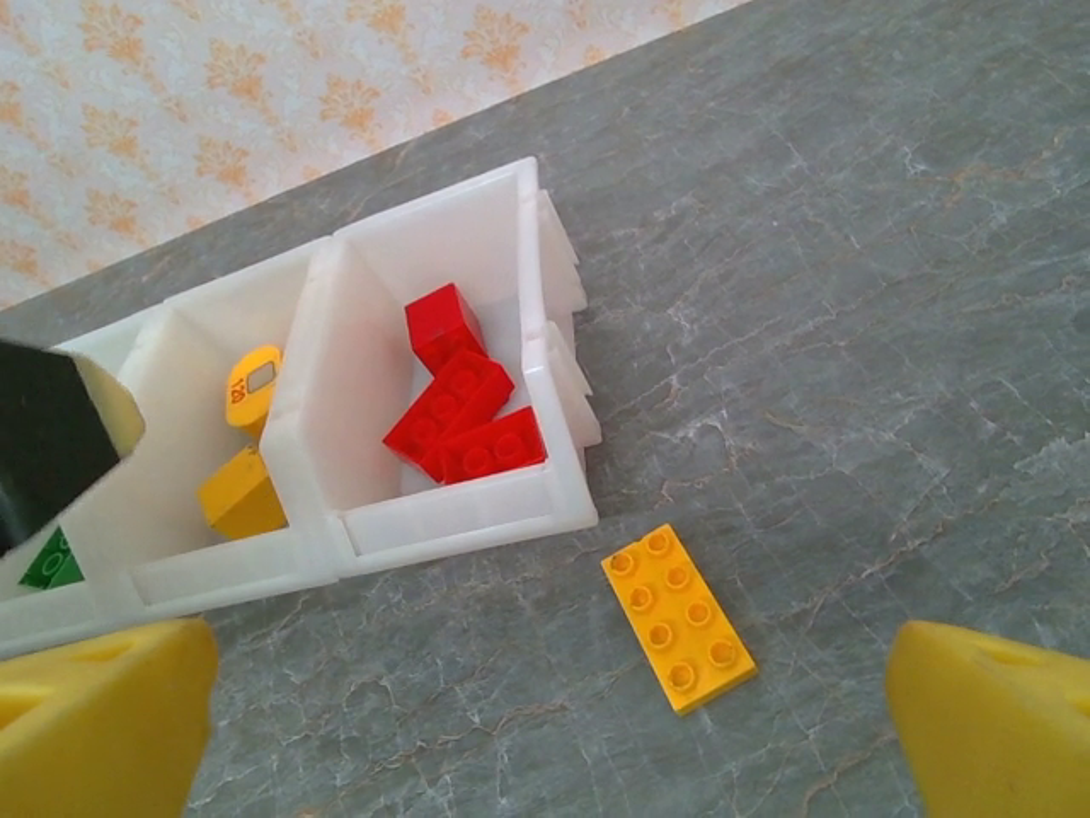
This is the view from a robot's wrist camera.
Along its longest axis, the flat orange brick measures 63 millimeters.
The flat orange brick is approximately 32 millimeters in width.
